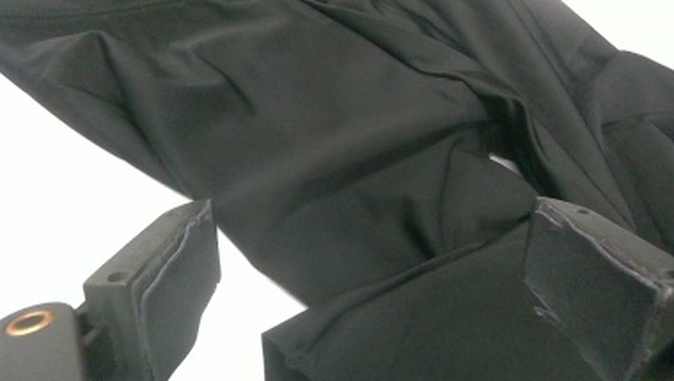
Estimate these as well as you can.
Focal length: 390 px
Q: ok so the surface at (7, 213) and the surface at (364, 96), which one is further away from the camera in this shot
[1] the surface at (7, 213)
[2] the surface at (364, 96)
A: [2]
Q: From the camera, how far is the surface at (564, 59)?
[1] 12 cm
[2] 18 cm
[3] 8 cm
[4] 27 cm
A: [4]
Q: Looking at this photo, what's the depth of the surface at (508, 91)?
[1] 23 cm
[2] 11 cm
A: [1]
